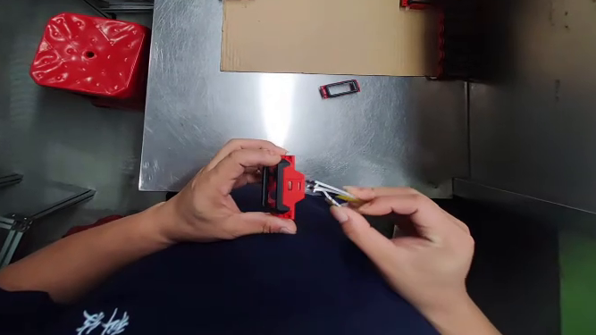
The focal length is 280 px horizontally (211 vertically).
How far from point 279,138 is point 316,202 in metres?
0.26

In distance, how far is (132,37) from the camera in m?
0.66

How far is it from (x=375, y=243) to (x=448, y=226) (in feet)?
0.17

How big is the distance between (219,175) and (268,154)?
4.5cm

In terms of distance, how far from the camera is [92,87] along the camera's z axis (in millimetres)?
698

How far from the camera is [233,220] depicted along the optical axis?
0.811ft

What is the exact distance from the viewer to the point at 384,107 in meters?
0.52

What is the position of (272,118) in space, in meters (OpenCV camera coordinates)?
(-0.041, -0.110, 0.489)

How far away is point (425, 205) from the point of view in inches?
9.61

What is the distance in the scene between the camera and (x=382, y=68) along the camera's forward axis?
19.49 inches

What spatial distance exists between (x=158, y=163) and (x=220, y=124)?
5.66 inches

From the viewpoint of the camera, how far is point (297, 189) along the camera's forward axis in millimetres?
246

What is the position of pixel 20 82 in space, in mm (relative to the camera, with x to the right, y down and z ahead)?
(-1264, -480, 1020)

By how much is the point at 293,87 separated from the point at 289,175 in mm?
301

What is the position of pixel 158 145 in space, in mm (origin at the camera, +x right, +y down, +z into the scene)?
(-243, -45, 473)

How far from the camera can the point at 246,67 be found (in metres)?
0.45

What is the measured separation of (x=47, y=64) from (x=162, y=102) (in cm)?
59.7

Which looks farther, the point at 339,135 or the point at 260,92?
the point at 339,135

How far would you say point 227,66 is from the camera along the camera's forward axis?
44.4 centimetres

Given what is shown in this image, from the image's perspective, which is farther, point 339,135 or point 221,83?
point 339,135
